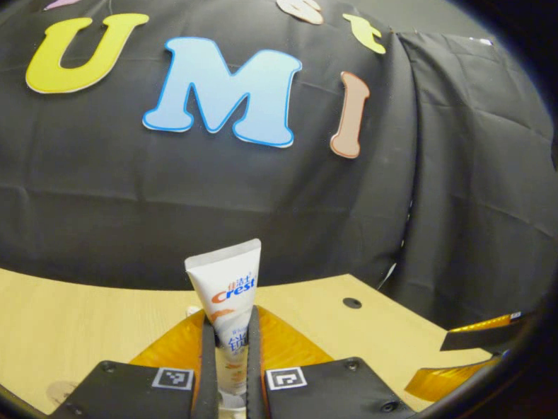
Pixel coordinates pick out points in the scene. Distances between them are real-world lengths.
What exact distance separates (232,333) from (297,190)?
650 millimetres

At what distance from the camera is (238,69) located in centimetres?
54.4

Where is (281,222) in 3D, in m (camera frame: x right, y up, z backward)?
(0.008, -0.047, -0.721)

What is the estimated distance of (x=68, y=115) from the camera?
0.341 meters

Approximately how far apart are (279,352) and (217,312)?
37 millimetres

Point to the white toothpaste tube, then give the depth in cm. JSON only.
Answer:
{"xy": [228, 299], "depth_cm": 9.4}

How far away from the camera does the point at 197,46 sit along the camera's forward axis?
461mm

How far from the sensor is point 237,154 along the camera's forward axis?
0.616 metres

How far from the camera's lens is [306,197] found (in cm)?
74.5

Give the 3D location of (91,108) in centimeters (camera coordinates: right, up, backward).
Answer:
(-46.2, 30.4, -37.5)

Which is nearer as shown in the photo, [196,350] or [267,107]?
[196,350]

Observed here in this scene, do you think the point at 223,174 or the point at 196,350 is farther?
the point at 223,174

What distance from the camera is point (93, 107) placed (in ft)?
1.243

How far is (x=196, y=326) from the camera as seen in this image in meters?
0.099

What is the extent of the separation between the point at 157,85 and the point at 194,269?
0.638 m

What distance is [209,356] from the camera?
2.96 inches

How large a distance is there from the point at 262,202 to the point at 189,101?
0.398 meters

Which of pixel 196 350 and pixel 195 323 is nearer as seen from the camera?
pixel 196 350
